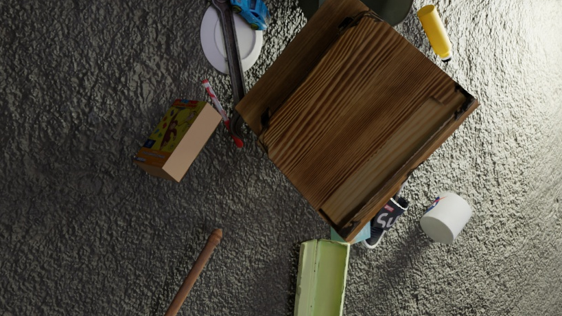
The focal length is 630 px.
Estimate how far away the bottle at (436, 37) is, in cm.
146.3
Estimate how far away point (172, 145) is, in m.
0.976
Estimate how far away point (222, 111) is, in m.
1.091
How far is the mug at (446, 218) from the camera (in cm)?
153.9
